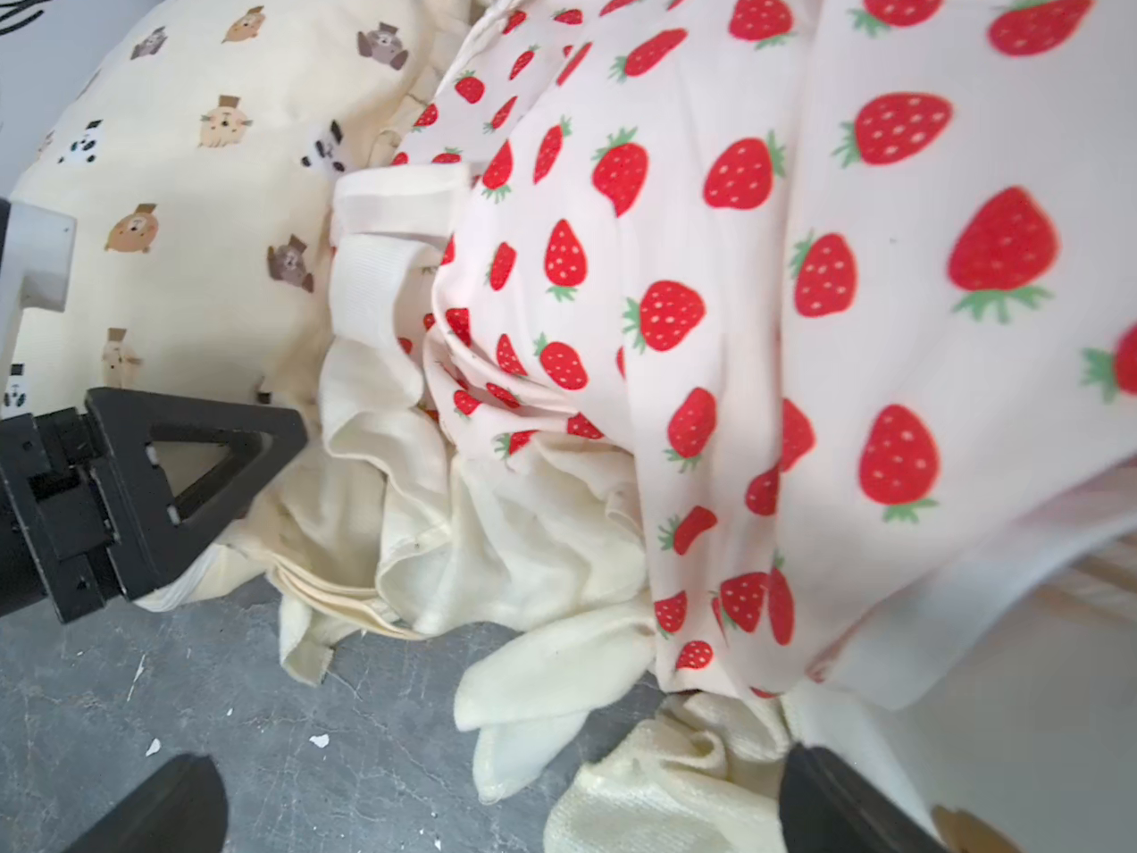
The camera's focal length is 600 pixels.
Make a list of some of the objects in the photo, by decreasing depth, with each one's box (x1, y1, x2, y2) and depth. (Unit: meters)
1. white strap: [330, 234, 440, 351], 0.261 m
2. white strap: [331, 163, 471, 246], 0.250 m

